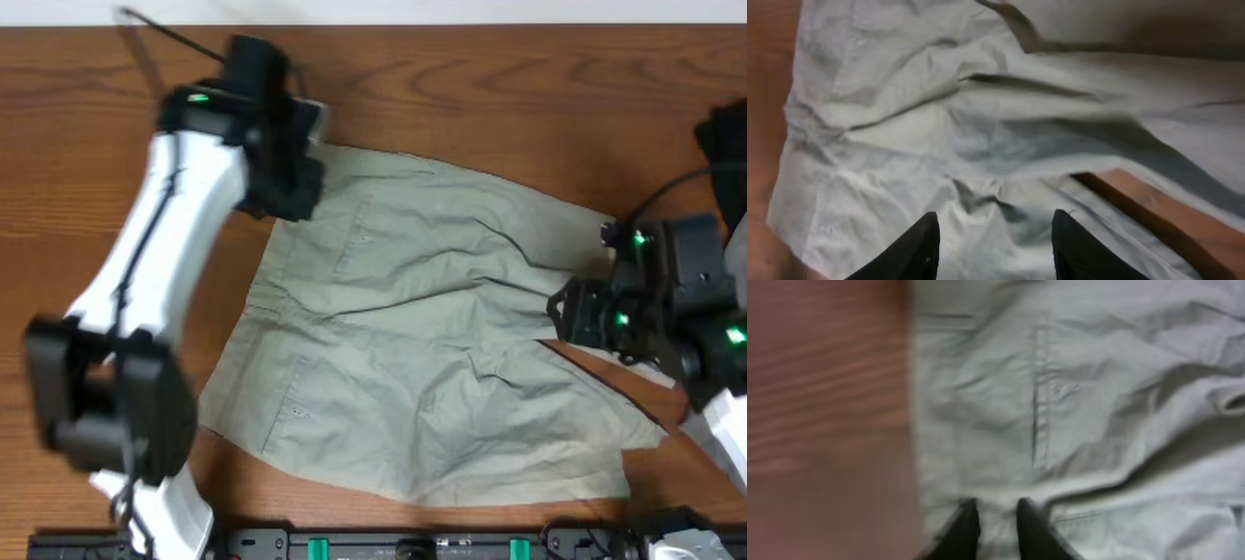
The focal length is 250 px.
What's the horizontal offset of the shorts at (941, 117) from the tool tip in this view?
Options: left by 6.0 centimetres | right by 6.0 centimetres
left by 6.0 centimetres
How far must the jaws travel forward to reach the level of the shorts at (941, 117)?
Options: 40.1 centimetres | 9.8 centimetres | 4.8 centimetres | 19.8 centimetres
19.8 centimetres
